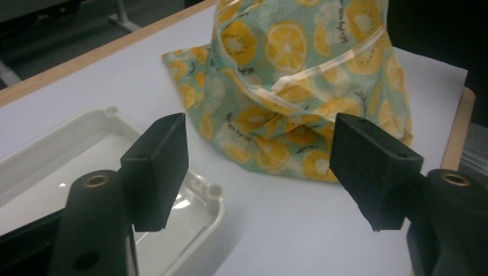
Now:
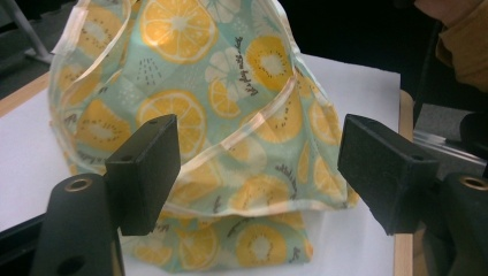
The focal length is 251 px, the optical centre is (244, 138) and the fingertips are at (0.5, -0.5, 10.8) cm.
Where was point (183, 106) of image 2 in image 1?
[296, 36]
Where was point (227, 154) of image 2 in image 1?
[321, 76]
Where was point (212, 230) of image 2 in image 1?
[285, 147]
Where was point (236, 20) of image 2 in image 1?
out of view
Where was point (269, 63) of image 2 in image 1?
[361, 21]
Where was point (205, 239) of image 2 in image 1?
[279, 150]
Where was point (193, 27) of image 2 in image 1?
out of view
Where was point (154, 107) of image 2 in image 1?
[278, 31]
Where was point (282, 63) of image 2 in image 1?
[371, 23]
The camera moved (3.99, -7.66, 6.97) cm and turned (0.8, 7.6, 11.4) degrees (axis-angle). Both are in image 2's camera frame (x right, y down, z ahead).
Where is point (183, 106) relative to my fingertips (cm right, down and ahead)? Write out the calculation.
Same point in image 1: (296, 36)
Lens distortion: small
With the camera's turn undone = (296, 36) rotated by (-0.8, -7.6, -11.4) degrees = (242, 37)
Disparity in y = 37 - 106 = -69 px
Pixels from centre = 37 - 138 = -101 px
Depth = (focal length * move down - pixels from centre * move ahead) / disparity = (251 * (-7.66) - (-101) * 6.97) / (-69) = (-1922.66 - (-703.97)) / (-69) = -1218.69 / (-69) = 17.7 cm
Right of the camera = (x - centre x) * depth / focal length = (183 - 244) * 17.7 / 251 = -4.3 cm
Down from the camera = (y - centre y) * depth / focal length = (106 - 138) * 17.7 / 251 = -2.3 cm
From the fingertips = (right, down, depth) - fingertips = (-4.3, -2.3, 17.7) - (0.5, -0.5, 10.8) = (-4.8, -1.8, 6.9) cm
If I closed now, would that point be between the fingertips? no
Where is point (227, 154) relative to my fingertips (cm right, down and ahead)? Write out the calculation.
Same point in image 1: (321, 76)
Lens distortion: small
With the camera's turn undone = (321, 76) rotated by (-0.8, -7.6, -11.4) degrees = (273, 71)
Disparity in y = 71 - 154 = -83 px
Pixels from centre = 71 - 138 = -67 px
Depth = (focal length * move down - pixels from centre * move ahead) / disparity = (251 * (-7.66) - (-67) * 6.97) / (-83) = (-1922.66 - (-466.99)) / (-83) = -1455.67 / (-83) = 17.5 cm
Right of the camera = (x - centre x) * depth / focal length = (227 - 244) * 17.5 / 251 = -1.2 cm
Down from the camera = (y - centre y) * depth / focal length = (154 - 138) * 17.5 / 251 = 1.1 cm
From the fingertips = (right, down, depth) - fingertips = (-1.2, 1.1, 17.5) - (0.5, -0.5, 10.8) = (-1.7, 1.6, 6.7) cm
If I closed now, would that point be between the fingertips? no
